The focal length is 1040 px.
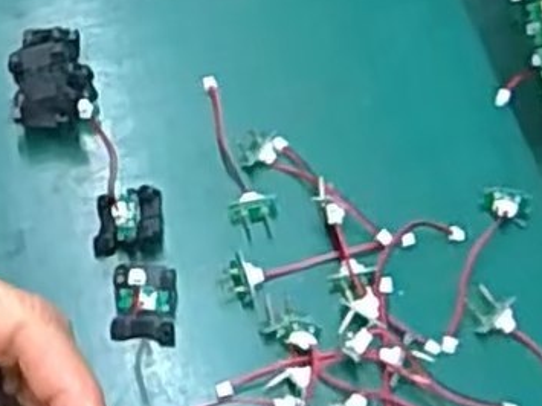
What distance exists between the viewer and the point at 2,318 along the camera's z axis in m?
0.256

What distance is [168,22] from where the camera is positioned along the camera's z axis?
397 mm

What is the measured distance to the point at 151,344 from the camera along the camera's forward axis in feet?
1.113

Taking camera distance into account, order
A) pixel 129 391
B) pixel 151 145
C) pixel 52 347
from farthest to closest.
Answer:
pixel 151 145 > pixel 129 391 > pixel 52 347

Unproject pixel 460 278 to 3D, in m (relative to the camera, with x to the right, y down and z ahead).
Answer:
(0.061, 0.024, 0.353)

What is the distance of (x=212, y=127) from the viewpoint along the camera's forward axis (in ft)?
1.232

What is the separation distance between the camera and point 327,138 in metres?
0.380

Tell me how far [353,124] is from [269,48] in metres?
0.045

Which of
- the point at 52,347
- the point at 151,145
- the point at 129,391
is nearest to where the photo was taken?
the point at 52,347

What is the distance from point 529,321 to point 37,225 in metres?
0.164

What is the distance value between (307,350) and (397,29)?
0.450ft

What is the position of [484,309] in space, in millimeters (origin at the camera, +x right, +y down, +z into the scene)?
(68, 34, 348)

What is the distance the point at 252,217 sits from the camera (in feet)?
1.183

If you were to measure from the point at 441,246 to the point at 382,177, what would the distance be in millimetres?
33

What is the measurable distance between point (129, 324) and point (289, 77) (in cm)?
11.6

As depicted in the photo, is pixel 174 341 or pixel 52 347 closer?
pixel 52 347

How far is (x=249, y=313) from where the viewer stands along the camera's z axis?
346 millimetres

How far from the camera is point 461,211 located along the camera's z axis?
36.4 centimetres

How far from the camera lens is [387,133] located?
383 millimetres

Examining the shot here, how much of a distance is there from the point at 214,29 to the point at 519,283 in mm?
144

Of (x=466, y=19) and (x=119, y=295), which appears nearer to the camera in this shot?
(x=119, y=295)

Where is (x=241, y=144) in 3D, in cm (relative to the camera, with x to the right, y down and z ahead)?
(-1.0, -2.1, 36.8)

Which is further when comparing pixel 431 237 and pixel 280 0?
pixel 280 0
